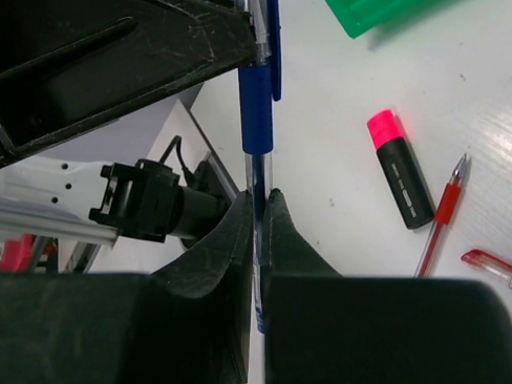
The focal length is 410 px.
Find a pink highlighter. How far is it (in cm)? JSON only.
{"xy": [400, 168], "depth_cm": 33.0}
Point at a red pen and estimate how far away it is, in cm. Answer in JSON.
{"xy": [444, 216], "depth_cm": 29.7}
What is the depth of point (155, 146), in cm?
76.7
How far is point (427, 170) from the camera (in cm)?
32.6
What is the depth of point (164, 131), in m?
0.762
